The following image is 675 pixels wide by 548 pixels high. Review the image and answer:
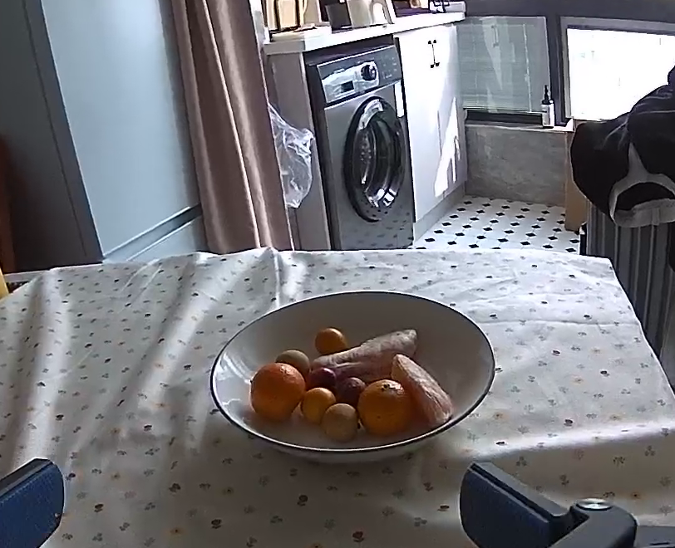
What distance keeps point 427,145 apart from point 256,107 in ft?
3.988

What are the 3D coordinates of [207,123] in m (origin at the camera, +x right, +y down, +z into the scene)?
(-0.300, -0.360, 1.415)

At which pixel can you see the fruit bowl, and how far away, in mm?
(478, 362), 444 mm

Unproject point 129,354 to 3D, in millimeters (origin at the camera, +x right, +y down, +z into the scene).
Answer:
(-194, 75, 554)

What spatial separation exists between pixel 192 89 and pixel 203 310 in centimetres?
90.5

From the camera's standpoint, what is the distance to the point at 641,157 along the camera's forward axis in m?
1.176

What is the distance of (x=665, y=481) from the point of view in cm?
34.5

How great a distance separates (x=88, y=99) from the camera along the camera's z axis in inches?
44.97

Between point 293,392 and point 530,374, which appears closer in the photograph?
point 293,392

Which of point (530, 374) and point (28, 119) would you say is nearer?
point (530, 374)

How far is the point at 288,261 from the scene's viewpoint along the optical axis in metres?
0.707

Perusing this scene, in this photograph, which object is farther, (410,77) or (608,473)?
(410,77)

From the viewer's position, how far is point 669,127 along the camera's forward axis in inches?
43.97

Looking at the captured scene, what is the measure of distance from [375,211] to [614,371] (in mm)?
1737

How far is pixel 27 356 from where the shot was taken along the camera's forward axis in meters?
0.565

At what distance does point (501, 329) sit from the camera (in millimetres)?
533

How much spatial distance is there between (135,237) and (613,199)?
3.402 ft

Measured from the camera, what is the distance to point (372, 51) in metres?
2.062
